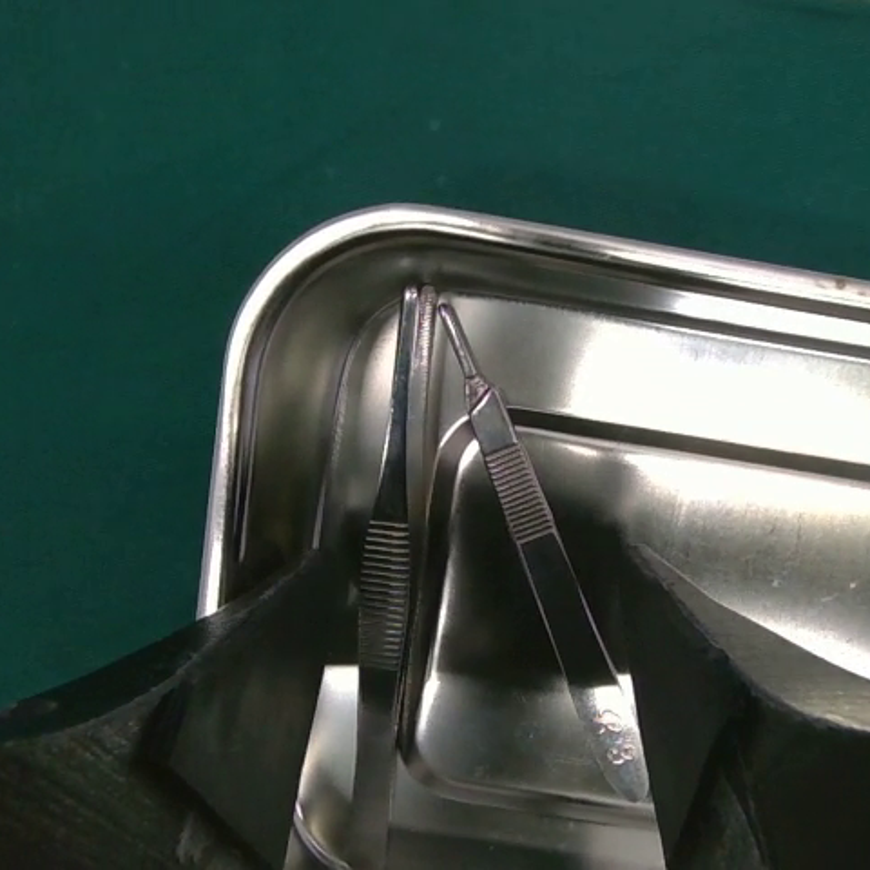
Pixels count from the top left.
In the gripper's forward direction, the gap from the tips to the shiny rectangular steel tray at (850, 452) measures 1.8 cm.
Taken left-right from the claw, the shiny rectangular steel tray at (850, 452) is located 8.0 cm right.
